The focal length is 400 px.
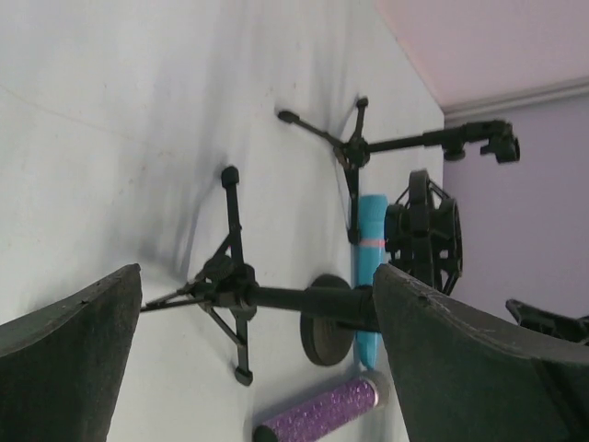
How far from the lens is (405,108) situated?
753 millimetres

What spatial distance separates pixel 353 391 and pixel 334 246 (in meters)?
0.176

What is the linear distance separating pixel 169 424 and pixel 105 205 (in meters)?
0.174

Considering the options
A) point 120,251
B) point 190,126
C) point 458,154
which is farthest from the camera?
point 458,154

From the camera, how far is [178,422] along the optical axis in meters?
0.303

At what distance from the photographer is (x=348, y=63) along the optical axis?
1.877ft

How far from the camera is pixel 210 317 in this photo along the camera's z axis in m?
0.336

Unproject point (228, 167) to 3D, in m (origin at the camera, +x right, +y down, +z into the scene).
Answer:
(-0.060, -0.048, 0.352)

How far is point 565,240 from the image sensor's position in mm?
831

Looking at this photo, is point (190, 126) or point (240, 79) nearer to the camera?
point (190, 126)

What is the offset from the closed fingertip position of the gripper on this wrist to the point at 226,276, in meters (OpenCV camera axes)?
(-0.033, 0.020, 0.126)

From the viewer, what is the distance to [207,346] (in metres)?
0.332

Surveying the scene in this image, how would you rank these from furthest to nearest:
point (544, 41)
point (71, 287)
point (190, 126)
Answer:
1. point (544, 41)
2. point (190, 126)
3. point (71, 287)

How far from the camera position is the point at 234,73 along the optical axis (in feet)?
1.227

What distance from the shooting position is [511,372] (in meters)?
0.070

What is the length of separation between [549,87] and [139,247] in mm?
943

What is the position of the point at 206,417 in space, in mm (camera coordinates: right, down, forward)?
(-75, 166, 327)

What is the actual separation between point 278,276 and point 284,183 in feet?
0.331

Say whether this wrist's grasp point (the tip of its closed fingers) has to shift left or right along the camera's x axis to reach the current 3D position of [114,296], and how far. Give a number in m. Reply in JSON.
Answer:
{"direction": "left", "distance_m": 0.040}

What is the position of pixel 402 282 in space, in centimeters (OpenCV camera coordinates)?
(3.2, 1.8, 12.2)

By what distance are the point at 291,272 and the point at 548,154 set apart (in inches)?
28.68

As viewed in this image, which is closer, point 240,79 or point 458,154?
point 240,79

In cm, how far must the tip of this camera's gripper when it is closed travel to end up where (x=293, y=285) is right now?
29.4

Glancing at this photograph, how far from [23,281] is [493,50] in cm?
86.2

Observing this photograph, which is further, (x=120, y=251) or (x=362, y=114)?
(x=362, y=114)

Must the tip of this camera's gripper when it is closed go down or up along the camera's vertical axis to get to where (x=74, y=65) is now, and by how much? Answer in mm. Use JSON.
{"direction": "up", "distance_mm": 121}

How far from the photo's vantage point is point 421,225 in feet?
0.803
